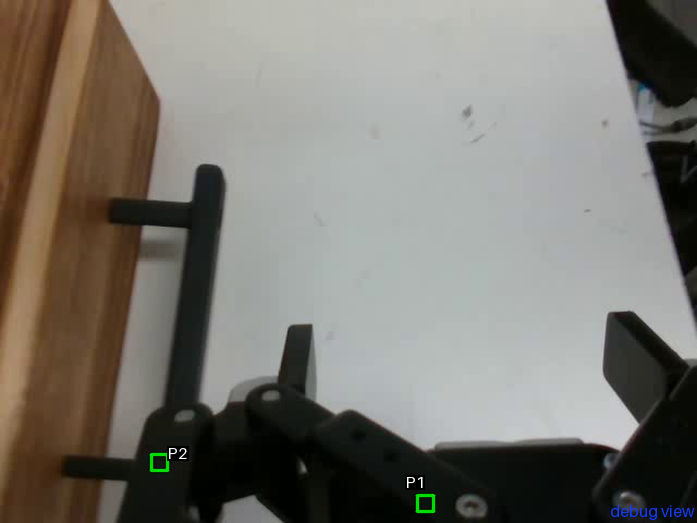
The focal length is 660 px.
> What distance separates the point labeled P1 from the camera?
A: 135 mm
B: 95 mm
B
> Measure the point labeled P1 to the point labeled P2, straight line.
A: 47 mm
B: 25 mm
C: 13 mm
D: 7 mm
A
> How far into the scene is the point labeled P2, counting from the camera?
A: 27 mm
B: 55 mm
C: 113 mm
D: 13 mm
C
